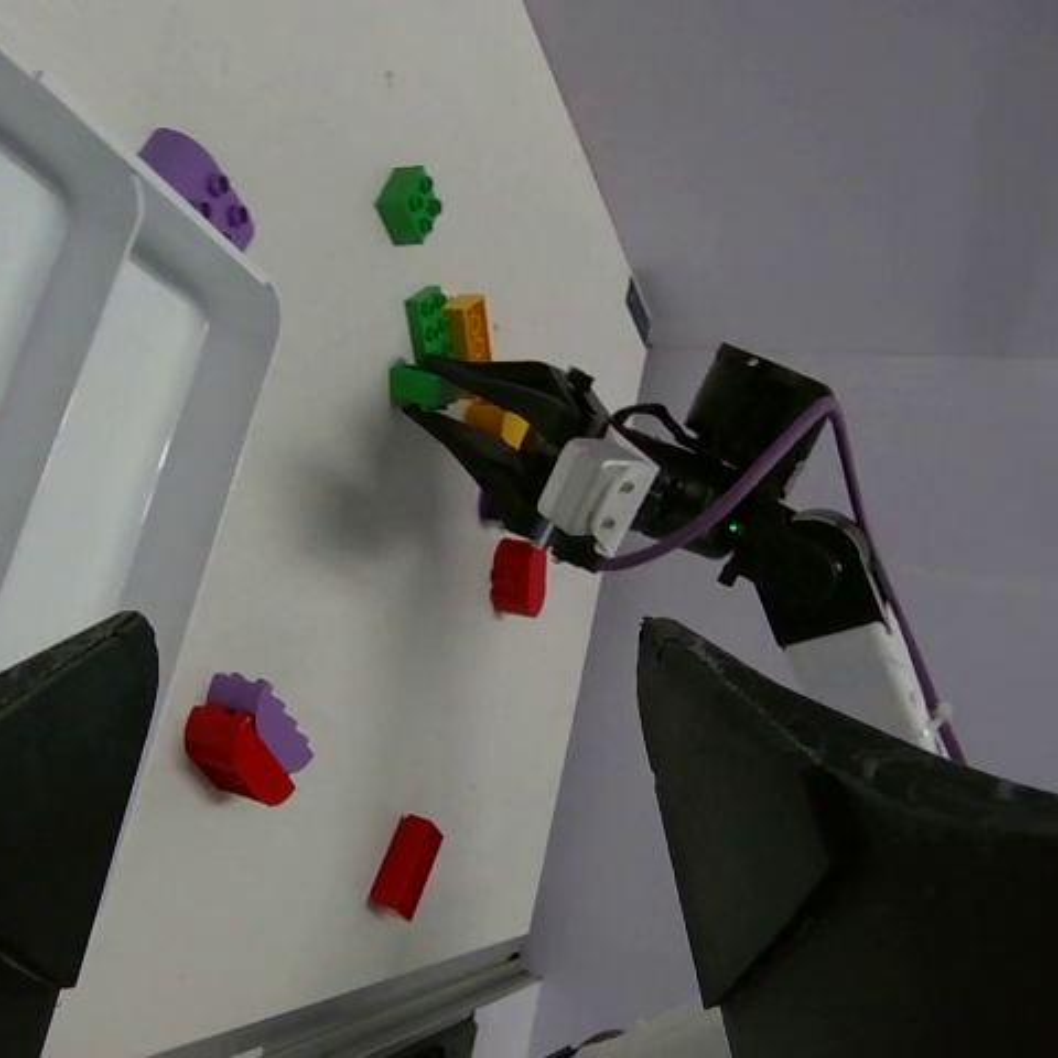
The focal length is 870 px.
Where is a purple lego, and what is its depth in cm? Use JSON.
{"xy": [184, 164], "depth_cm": 34.6}
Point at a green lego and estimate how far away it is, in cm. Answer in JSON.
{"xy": [408, 208], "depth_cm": 49.2}
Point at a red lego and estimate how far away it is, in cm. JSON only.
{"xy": [408, 860], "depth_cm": 59.6}
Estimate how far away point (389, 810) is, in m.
0.596
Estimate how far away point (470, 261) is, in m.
0.601
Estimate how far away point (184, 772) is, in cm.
41.2
